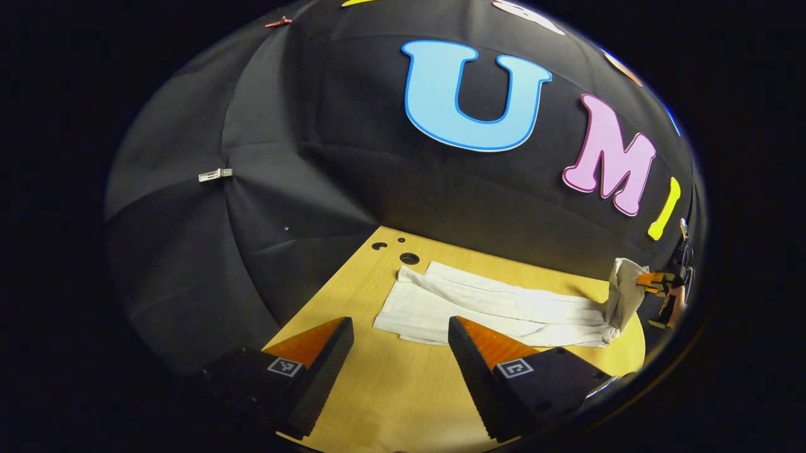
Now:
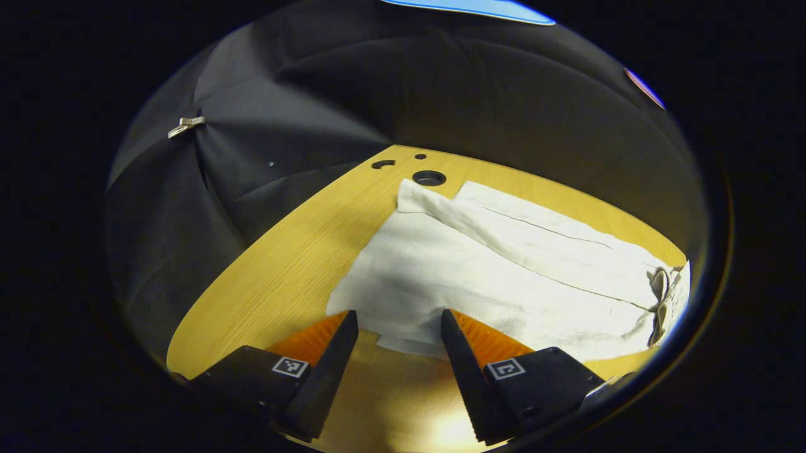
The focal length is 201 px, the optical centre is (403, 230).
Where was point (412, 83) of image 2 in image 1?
[405, 193]
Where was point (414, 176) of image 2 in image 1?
[400, 256]
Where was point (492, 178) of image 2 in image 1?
[445, 256]
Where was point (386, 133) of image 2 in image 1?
[376, 216]
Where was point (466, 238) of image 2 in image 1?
[433, 295]
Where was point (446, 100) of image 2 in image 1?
[424, 207]
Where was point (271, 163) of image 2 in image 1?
[286, 228]
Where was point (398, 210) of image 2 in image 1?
[398, 281]
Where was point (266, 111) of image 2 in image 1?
[289, 184]
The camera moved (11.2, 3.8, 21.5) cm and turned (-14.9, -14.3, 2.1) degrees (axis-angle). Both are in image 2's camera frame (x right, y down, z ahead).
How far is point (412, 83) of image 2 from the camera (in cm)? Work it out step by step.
Same point in image 1: (405, 193)
Lens distortion: too large to triangulate
Estimated depth ~ 26.3 cm
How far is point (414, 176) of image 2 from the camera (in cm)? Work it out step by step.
Same point in image 1: (400, 256)
Lens distortion: too large to triangulate
Estimated depth ~ 32.1 cm
